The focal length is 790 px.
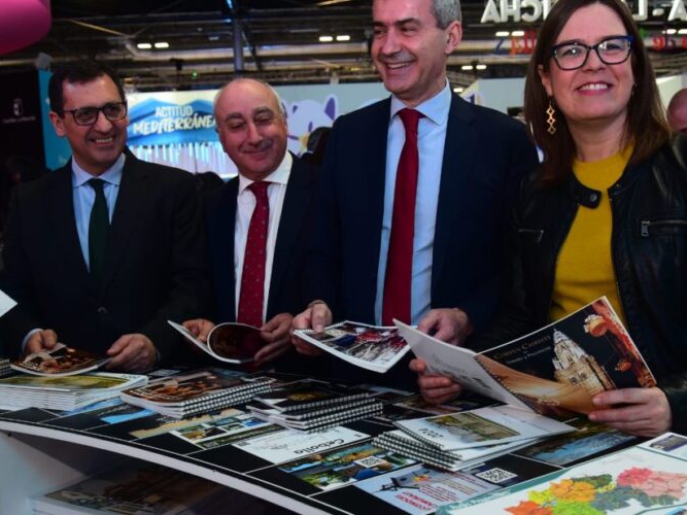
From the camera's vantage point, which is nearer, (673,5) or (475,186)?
(475,186)

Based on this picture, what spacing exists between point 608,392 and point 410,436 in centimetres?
37

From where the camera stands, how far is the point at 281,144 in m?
2.72

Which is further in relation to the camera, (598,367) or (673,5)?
(673,5)

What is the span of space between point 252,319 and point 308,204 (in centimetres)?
42

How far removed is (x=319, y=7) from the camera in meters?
13.4

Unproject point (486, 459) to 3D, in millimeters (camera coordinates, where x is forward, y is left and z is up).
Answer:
(1391, -252, -356)

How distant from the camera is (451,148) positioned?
214cm

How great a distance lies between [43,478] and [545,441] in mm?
1289

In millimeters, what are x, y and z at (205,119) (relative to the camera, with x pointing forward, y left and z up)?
(9690, 1687, 1681)

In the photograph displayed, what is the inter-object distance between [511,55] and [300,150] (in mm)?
8250

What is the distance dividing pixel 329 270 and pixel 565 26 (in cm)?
99

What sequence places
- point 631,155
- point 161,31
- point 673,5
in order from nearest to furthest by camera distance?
point 631,155 → point 673,5 → point 161,31

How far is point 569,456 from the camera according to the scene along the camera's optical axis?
1.37 metres

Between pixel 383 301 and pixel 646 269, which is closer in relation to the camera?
pixel 646 269

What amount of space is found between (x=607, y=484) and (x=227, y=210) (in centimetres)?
178

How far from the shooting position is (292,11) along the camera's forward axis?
1411 centimetres

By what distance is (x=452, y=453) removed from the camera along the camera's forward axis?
53.8 inches

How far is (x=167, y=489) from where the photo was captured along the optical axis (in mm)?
2048

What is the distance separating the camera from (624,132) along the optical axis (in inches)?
69.1

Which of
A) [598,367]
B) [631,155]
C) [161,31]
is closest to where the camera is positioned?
[598,367]

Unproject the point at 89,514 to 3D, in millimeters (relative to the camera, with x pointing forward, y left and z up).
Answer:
(1886, 605, -611)

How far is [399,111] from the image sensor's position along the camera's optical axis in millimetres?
2237
